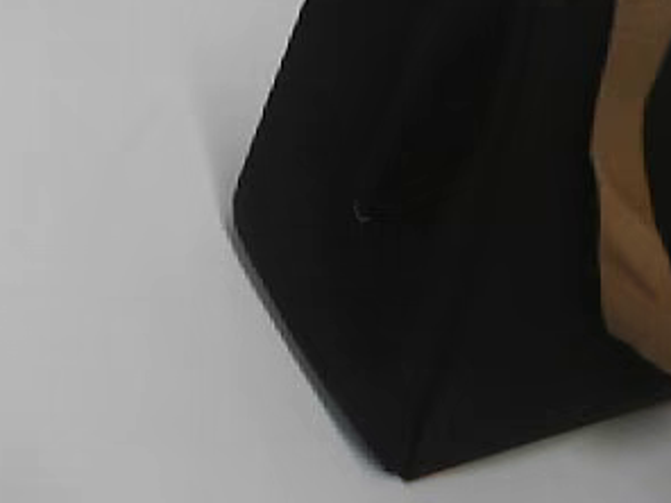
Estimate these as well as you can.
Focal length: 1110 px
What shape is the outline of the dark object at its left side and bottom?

It is angular, with straight edges meeting at distinct corners.

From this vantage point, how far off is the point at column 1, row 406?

428 millimetres.

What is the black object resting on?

A plain, pale grey-white surface.

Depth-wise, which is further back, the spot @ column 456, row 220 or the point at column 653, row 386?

The point at column 653, row 386.

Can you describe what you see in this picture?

A dark, angular black object with a curved tan or brown band at its right side sits against a plain, pale grey-white surface.

